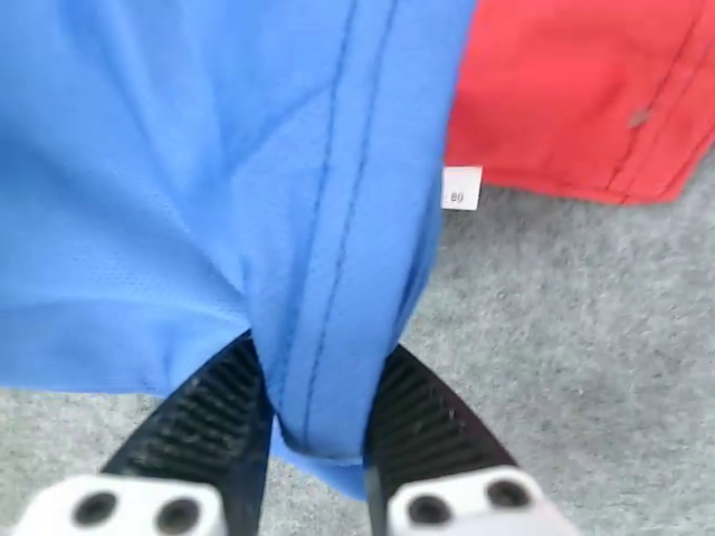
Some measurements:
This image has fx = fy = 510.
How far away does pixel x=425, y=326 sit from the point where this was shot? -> 21.8 centimeters from the camera.
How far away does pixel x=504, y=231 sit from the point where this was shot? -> 20.6 centimeters from the camera.
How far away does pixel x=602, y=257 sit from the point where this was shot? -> 20.9 centimeters from the camera.
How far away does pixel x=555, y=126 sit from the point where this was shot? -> 17.0 centimeters from the camera.
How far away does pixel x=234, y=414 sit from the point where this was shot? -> 9.4 centimeters from the camera.
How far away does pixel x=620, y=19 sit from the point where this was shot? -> 14.9 centimeters from the camera.
